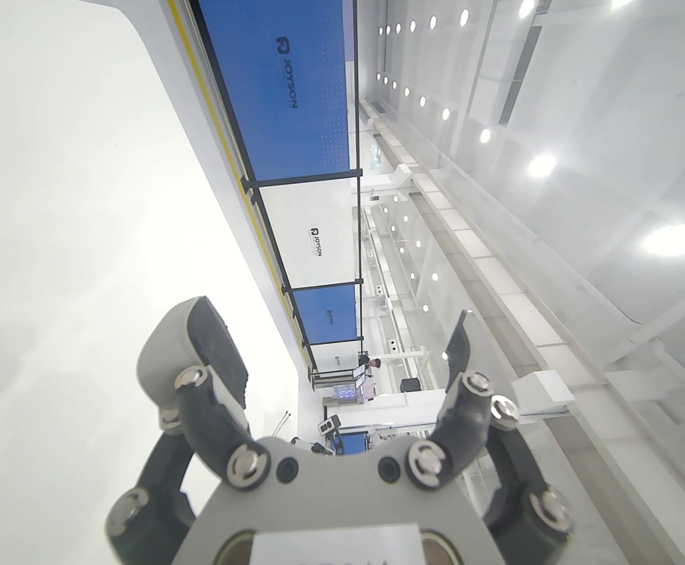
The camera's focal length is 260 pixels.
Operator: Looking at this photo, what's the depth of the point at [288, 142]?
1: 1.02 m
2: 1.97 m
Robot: 2: 1.97 m
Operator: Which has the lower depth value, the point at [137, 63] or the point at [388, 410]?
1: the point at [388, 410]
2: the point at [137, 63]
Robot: 2: the point at [137, 63]
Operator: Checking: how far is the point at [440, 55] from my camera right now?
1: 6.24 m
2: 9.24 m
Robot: 1: 6.24 m
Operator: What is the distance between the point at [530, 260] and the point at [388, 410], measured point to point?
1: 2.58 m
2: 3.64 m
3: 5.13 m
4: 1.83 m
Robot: 2: 3.64 m
